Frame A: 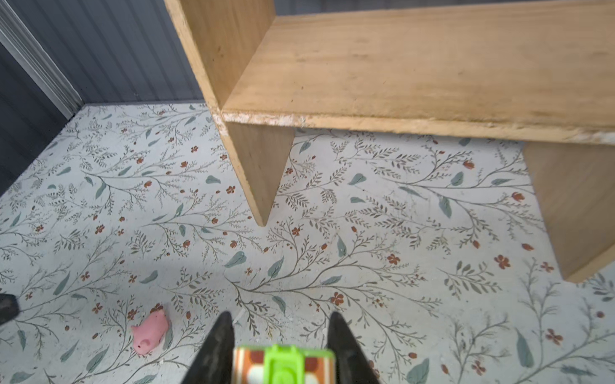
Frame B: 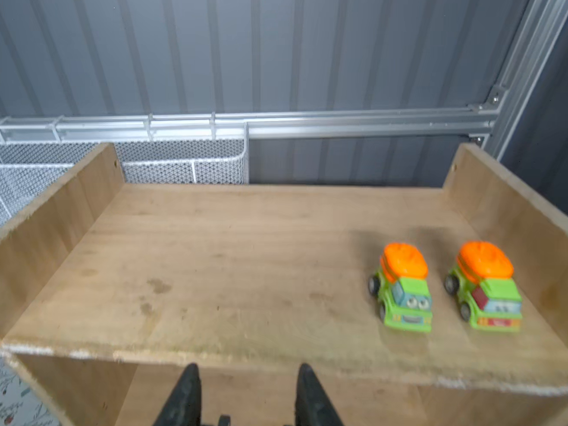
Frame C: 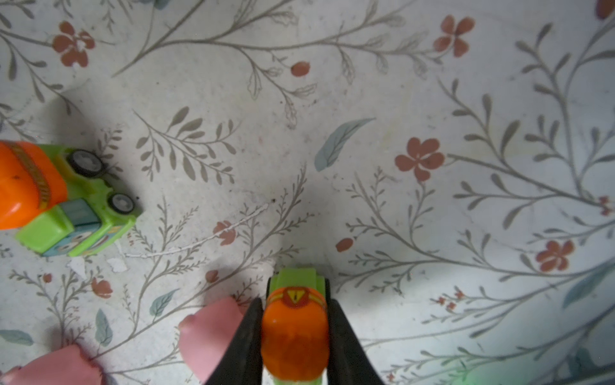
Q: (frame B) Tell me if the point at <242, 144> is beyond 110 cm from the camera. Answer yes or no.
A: No
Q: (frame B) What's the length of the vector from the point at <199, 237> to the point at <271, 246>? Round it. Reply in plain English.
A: ~7 cm
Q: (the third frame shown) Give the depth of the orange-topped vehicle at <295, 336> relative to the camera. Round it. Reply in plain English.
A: That's 7 cm.
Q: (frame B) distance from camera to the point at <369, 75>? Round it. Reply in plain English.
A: Approximately 44 cm.
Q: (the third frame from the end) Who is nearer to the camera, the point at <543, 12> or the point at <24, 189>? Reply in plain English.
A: I'd say the point at <543, 12>.
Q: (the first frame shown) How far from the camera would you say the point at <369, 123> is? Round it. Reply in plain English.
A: Somewhere near 24 cm.
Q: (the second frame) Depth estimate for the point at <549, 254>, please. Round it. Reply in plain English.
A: Around 22 cm.
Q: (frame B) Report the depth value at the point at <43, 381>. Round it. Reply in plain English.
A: Somewhere near 22 cm.
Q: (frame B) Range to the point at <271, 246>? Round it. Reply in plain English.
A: It's roughly 26 cm from the lens.
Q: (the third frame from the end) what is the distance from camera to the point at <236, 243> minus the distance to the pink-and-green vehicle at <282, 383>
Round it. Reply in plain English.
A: About 36 cm.
